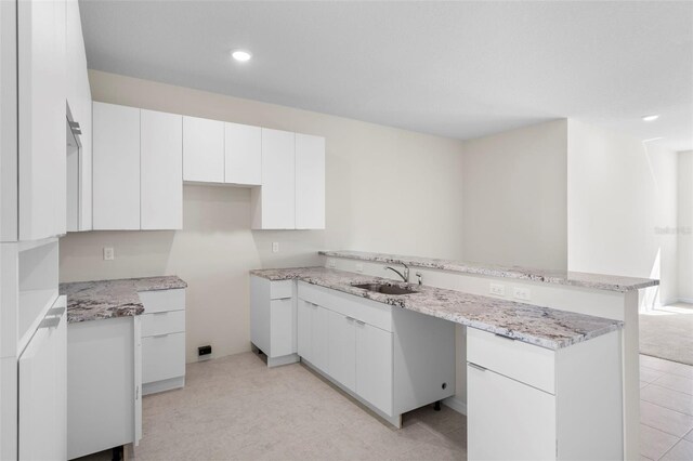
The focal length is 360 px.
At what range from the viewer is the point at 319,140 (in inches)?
156

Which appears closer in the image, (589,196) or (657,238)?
(589,196)

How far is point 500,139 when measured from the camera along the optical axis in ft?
17.2

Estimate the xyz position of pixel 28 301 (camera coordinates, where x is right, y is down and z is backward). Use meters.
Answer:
(-1.28, 0.29, -1.46)

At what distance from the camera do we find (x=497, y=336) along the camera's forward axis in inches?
67.4

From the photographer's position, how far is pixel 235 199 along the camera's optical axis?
12.6 feet

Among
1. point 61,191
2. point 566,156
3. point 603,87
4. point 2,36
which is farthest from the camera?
point 566,156

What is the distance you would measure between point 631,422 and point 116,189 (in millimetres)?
3748

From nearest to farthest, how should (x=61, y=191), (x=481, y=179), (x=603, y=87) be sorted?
(x=61, y=191) → (x=603, y=87) → (x=481, y=179)

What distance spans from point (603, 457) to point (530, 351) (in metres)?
0.73

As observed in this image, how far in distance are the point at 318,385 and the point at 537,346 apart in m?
2.05

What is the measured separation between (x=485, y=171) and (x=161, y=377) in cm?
490

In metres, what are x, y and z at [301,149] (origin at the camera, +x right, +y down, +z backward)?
(-0.48, -0.86, -3.83)

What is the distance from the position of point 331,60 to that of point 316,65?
169 mm

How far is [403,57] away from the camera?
294 cm

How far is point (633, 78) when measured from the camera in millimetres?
3367

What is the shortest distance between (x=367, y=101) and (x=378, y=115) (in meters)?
0.52

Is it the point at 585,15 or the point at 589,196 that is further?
the point at 589,196

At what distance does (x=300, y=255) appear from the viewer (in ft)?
13.9

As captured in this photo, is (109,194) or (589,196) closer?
(109,194)

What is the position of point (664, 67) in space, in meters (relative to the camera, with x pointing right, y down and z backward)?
(2.77, -1.42, -3.15)

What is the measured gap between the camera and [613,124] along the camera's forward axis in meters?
4.88

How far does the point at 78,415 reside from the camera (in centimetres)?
195
